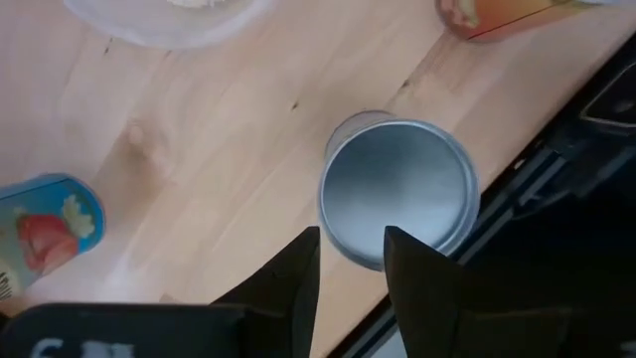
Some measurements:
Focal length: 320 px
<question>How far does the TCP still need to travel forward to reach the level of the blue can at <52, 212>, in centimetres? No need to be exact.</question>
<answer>9 cm</answer>
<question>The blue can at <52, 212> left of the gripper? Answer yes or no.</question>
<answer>Yes</answer>
